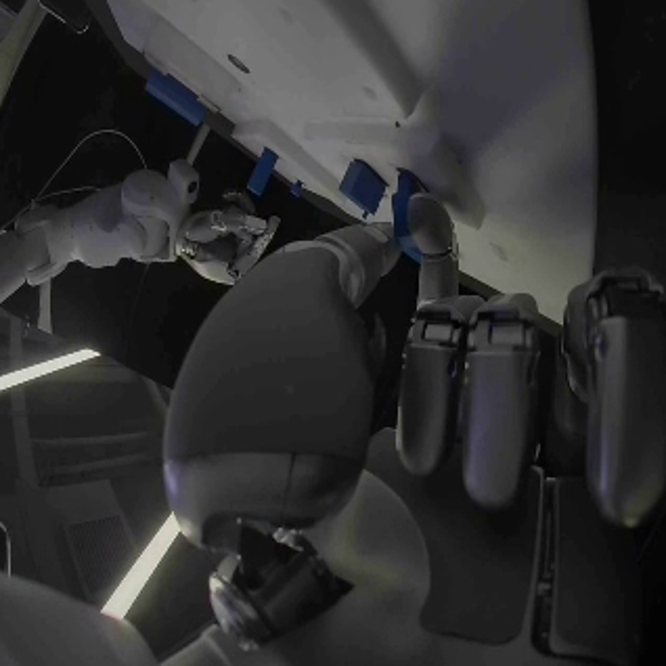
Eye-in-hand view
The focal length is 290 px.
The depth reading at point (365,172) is 135 mm.
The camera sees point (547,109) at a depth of 45 mm.
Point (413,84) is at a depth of 66 mm.
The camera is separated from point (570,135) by 46 mm.
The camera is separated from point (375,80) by 63 mm.
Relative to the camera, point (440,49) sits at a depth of 52 mm.
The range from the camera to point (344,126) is 121 mm.
